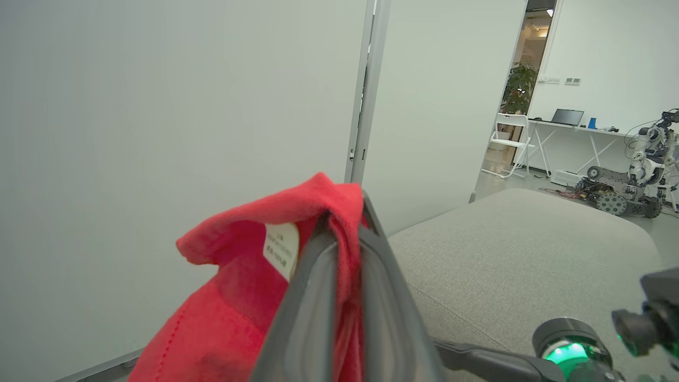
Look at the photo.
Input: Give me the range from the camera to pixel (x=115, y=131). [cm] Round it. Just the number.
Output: 41
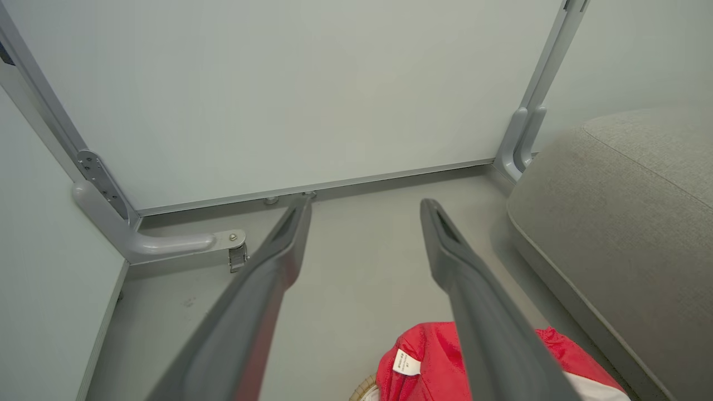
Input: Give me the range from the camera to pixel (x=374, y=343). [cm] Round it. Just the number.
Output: 48
